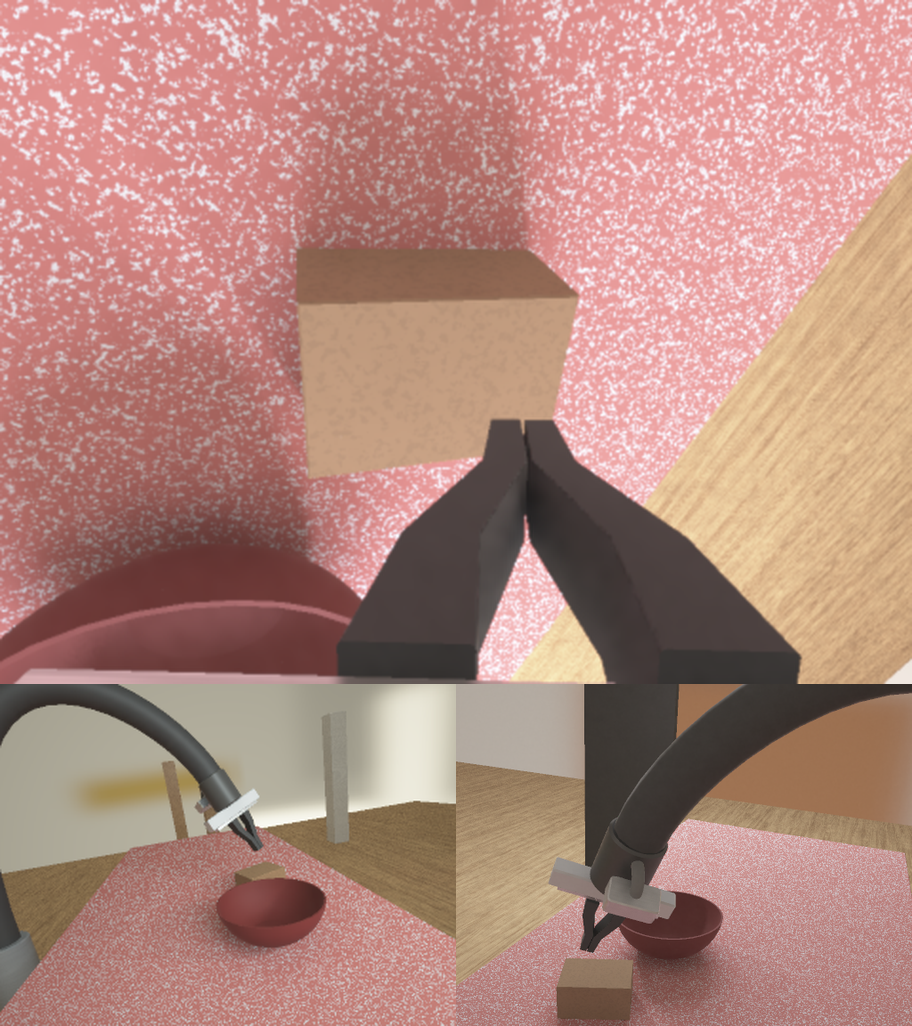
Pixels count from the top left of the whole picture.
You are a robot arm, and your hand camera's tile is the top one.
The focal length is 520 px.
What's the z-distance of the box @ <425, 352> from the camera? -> Roughly 18.4 centimetres.
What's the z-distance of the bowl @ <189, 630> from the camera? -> Roughly 28.7 centimetres.
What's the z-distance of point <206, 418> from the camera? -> Roughly 23.3 centimetres.
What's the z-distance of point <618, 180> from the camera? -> Roughly 22.7 centimetres.
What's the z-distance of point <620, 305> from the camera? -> Roughly 26.1 centimetres.
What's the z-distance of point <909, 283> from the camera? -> Roughly 148.4 centimetres.
